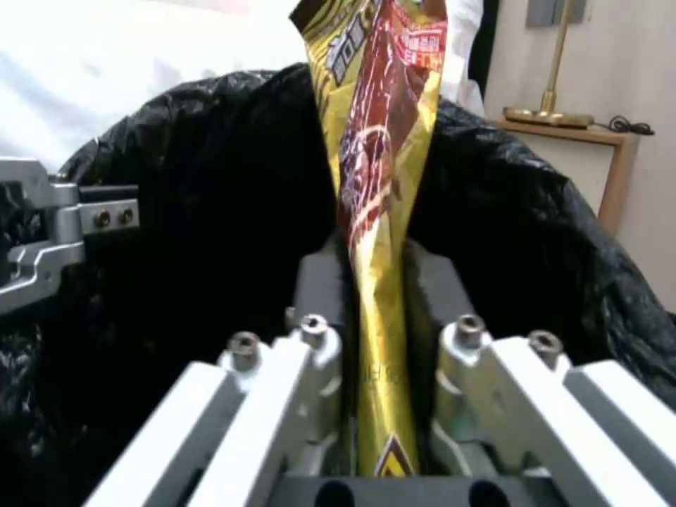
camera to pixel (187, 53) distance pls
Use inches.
The range from the camera to pixel (187, 53) is 18.6 inches.
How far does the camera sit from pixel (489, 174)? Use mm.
The z-distance from the camera to pixel (489, 174) is 178 millimeters.
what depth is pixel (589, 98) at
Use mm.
Pixel (589, 98) appears at a camera distance of 1100 millimeters.
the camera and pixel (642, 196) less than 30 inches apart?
Nope.
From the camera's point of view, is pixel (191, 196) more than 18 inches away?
Nope.
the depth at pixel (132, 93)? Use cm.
Pixel (132, 93) sits 42.5 centimeters from the camera.
